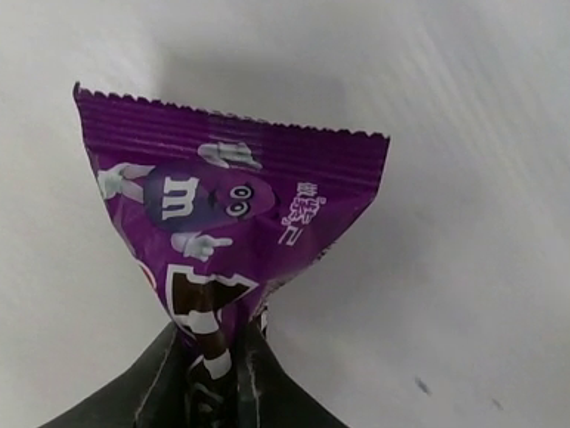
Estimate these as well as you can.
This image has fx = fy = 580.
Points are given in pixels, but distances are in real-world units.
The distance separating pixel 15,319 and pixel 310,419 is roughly 0.12 m.
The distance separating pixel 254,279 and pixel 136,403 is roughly 0.04 m.
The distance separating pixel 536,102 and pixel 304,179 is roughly 0.06 m.
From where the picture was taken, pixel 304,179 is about 0.12 m away.
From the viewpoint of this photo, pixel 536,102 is 0.14 m away.
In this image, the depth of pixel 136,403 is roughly 0.09 m.
